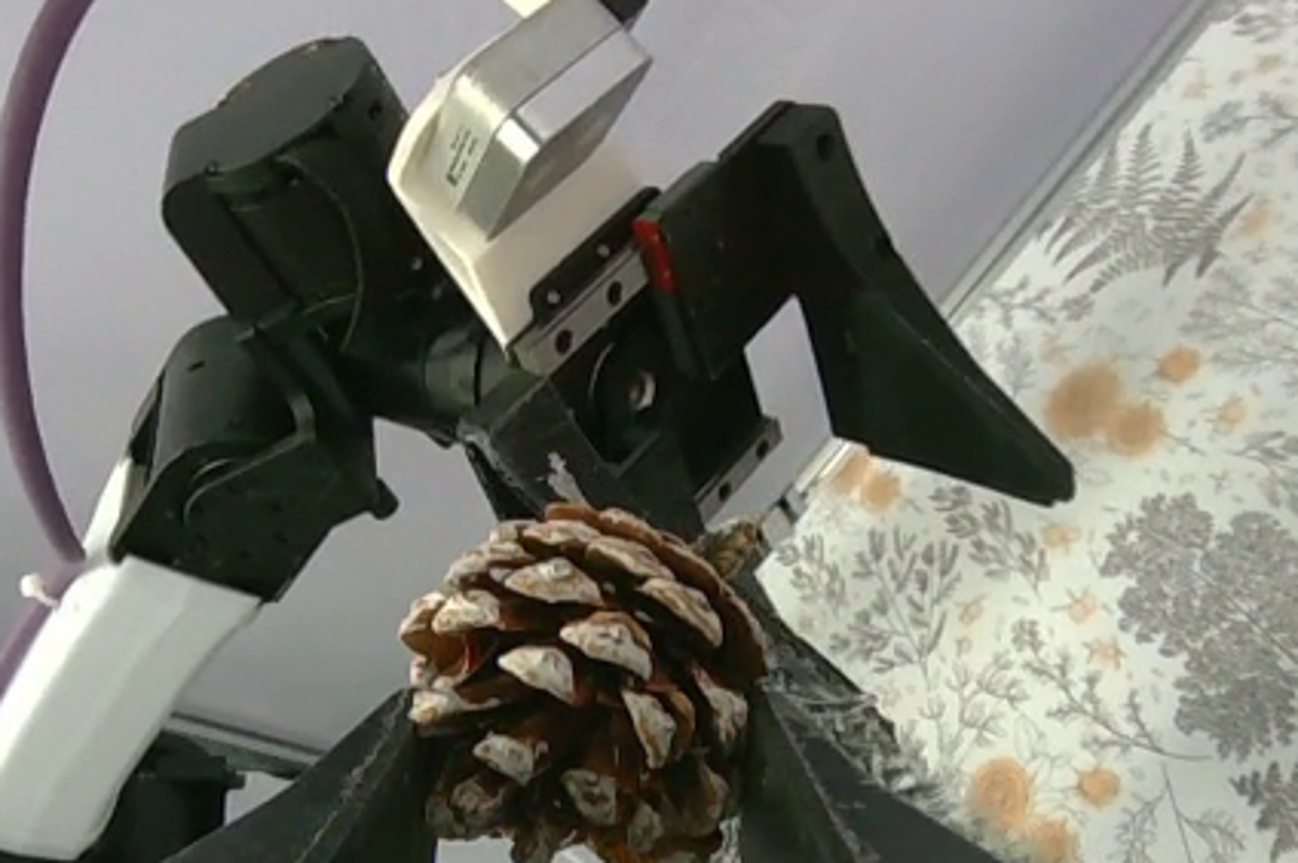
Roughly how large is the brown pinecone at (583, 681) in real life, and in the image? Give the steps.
Real size ≈ 4.0 cm
Opposite edges: (578, 844), (589, 508)
Size in the image = √((589 − 578)² + (844 − 508)²) = 336 px
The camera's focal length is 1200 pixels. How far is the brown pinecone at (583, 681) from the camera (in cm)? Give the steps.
Depth = focal length × real size / size in the image = 1200 × 4.0 / 336 = 14.3 cm
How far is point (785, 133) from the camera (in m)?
0.303
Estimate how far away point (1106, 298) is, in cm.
66.6
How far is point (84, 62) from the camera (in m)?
0.617
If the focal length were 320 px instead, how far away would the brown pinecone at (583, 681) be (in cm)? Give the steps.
Depth = focal length × real size / size in the image = 320 × 4.0 / 336 = 3.8 cm
